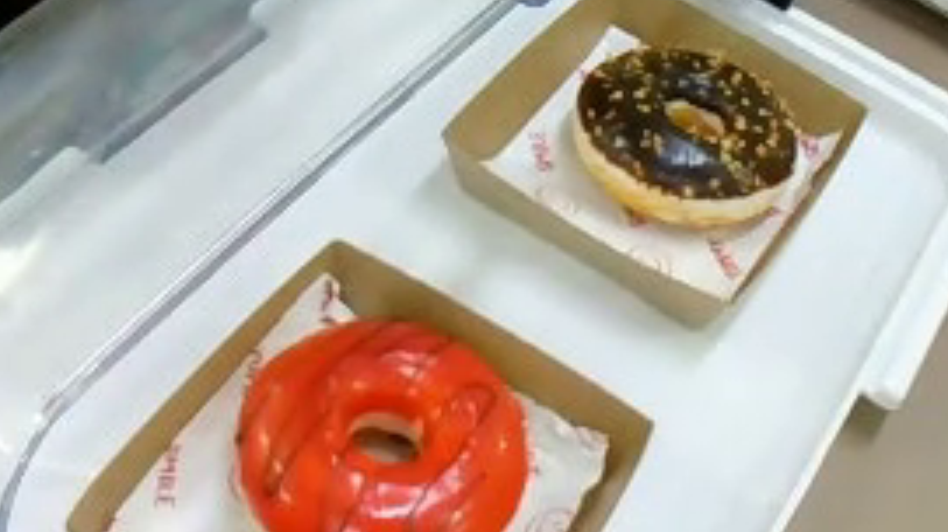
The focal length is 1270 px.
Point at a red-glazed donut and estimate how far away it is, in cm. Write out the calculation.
Location: (383, 526)
Edge pixels: (239, 455), (526, 455)
Size in pixels = 526 - 239 = 287 px
Real size: about 9.0 cm
Depth = focal length * real size / size in pixels = 1270 * 9.0 / 287 = 39.8 cm
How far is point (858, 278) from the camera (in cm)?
51.7
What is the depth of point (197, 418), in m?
0.404
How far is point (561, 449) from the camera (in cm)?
42.4
